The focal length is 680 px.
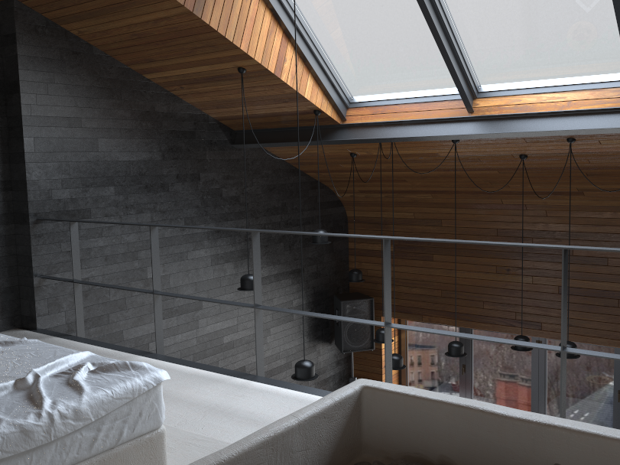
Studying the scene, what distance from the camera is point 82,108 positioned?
581 centimetres

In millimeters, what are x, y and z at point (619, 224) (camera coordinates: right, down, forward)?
(3281, -85, 7141)

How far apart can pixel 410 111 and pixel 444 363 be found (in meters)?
4.22

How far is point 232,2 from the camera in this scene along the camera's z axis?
207 inches

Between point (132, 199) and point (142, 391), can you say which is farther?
point (132, 199)

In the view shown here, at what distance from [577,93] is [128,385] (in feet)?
14.4

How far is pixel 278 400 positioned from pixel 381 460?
1.62 meters

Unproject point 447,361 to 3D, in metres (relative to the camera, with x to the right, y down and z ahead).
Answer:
(1.84, 1.73, 9.06)

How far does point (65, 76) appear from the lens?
18.6 feet

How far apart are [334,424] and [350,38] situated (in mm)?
4403

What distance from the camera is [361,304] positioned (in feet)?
28.3

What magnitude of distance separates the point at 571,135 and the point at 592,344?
3.26 metres

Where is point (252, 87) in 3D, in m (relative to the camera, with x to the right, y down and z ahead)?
(-0.51, -1.30, 6.07)

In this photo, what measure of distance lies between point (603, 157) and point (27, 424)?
5.49 metres

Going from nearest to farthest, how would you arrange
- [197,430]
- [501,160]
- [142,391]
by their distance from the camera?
1. [142,391]
2. [197,430]
3. [501,160]

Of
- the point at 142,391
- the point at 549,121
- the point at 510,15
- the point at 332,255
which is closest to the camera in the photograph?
the point at 142,391

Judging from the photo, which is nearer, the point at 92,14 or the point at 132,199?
the point at 92,14

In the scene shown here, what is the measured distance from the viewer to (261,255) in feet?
25.6

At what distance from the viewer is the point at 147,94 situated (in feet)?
20.9

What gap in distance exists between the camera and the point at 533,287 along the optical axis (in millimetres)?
7785

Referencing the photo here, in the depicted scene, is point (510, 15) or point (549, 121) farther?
point (549, 121)

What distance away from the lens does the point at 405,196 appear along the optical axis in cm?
837

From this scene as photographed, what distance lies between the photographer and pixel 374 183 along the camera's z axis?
8253 mm
